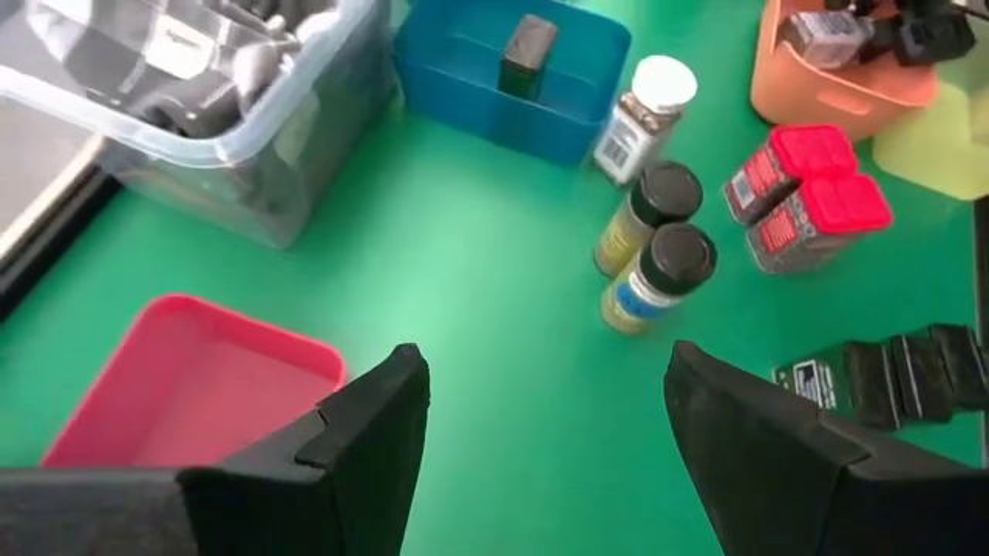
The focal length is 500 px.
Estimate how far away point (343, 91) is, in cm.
36.4
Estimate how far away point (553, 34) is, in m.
0.403
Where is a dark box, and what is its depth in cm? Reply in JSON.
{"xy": [529, 54], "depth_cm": 38.8}
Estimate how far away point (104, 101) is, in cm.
26.9
